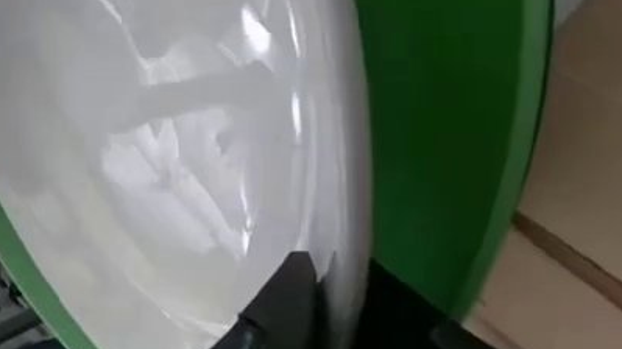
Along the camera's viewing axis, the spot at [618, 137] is 12 centimeters out.
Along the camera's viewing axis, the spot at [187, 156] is 18 centimeters out.
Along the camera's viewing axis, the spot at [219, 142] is 17 centimeters out.
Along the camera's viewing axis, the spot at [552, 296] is 14 centimeters out.
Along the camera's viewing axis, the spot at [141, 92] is 19 centimeters out.
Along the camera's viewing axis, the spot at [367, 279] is 8 centimeters out.
